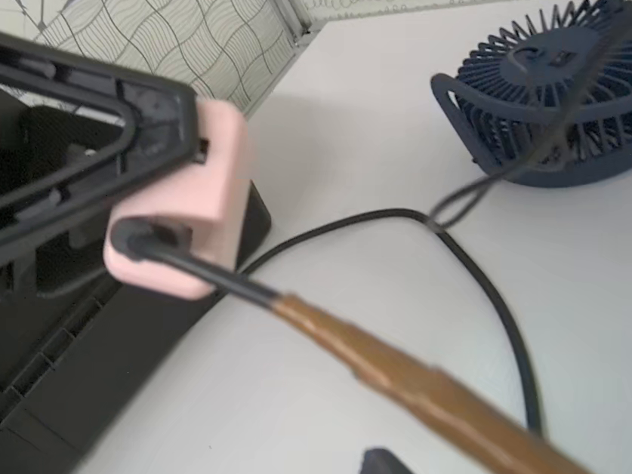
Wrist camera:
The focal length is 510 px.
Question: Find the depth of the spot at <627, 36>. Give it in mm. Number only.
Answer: 414

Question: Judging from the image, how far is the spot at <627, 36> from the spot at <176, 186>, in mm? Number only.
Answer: 388

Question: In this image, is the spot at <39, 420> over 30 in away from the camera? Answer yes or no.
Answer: no

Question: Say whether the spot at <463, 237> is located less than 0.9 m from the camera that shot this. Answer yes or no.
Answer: yes

